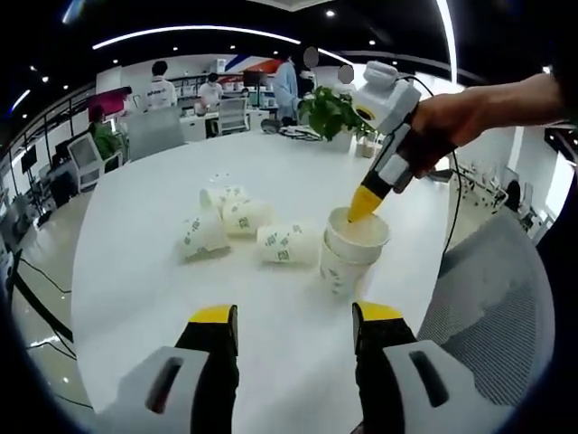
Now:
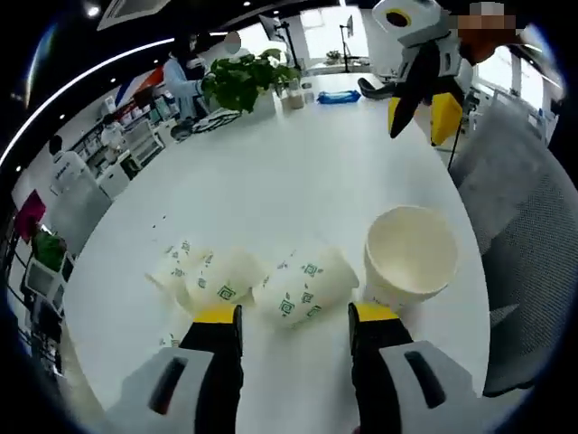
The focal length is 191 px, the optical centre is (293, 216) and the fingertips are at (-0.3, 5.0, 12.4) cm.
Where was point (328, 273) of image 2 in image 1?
[305, 238]
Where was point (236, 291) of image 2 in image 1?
[249, 225]
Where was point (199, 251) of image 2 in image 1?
[243, 196]
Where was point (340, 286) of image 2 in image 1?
[309, 251]
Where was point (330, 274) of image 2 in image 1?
[306, 239]
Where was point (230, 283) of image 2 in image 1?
[249, 217]
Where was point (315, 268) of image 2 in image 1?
[298, 229]
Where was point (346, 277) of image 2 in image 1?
[312, 245]
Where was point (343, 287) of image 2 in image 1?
[311, 253]
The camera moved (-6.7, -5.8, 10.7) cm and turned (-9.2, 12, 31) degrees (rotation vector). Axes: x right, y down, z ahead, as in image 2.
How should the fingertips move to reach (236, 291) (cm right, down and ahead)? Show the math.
In image 1: (249, 225)
Lens distortion: too large to triangulate
Depth by eye ≈ 17.9 cm
Right of the camera ≈ -5.8 cm
Down from the camera ≈ 7.6 cm
From the fingertips = (right, down, depth) − fingertips = (-5.8, 7.6, 17.9) − (-0.3, 5.0, 12.4) = (-5.5, 2.6, 5.5) cm
Is that point where the fingertips would close? no
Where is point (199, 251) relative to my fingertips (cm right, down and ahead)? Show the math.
In image 1: (243, 196)
Lens distortion: too large to triangulate
Depth by eye ≈ 22.0 cm
Right of the camera ≈ -12.0 cm
Down from the camera ≈ 4.5 cm
From the fingertips = (right, down, depth) − fingertips = (-12.0, 4.5, 22.0) − (-0.3, 5.0, 12.4) = (-11.7, -0.5, 9.6) cm
Is that point where the fingertips would close? no
